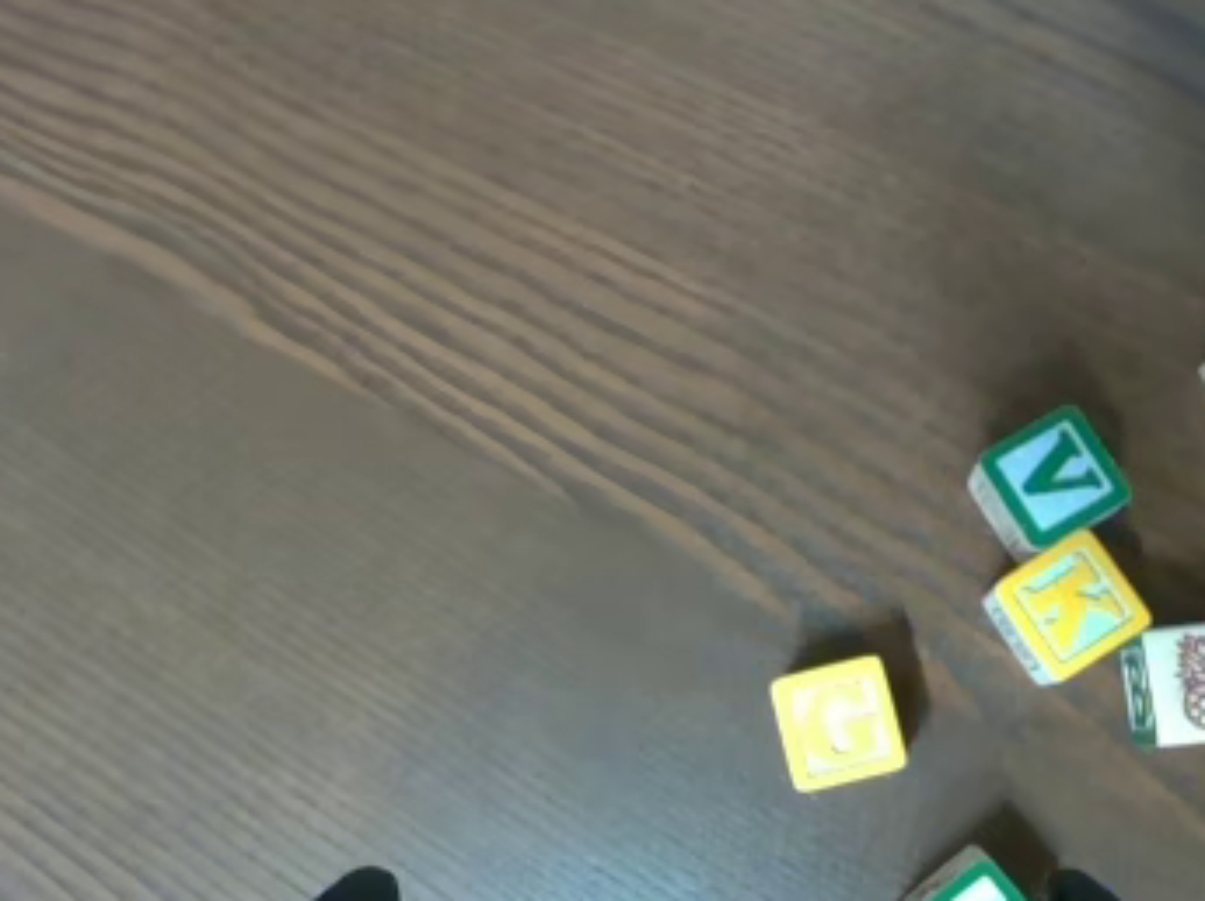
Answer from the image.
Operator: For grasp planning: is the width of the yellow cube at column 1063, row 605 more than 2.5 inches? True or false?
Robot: false
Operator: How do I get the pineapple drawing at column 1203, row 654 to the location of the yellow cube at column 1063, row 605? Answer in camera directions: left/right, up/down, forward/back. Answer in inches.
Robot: left 1.3; up 0.5; forward 0.3
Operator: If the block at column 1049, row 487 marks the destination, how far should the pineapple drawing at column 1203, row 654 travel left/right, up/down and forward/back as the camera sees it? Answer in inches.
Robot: left 1.4; up 1.7; forward 0.5
